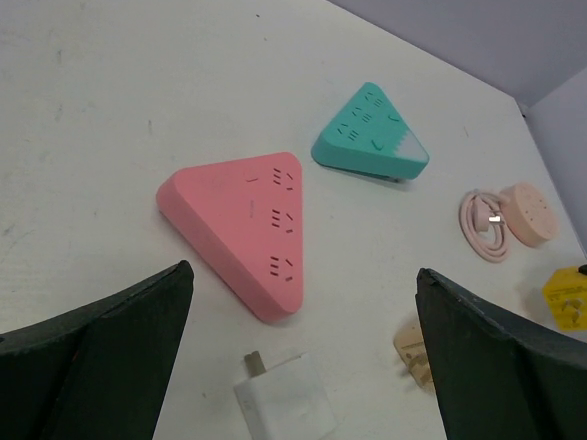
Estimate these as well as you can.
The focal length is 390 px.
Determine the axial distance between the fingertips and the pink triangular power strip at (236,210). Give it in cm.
11.4cm
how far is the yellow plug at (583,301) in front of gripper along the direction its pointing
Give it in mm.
141mm
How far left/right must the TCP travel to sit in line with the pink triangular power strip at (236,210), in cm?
Left 5.7cm
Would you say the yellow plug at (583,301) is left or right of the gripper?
Right
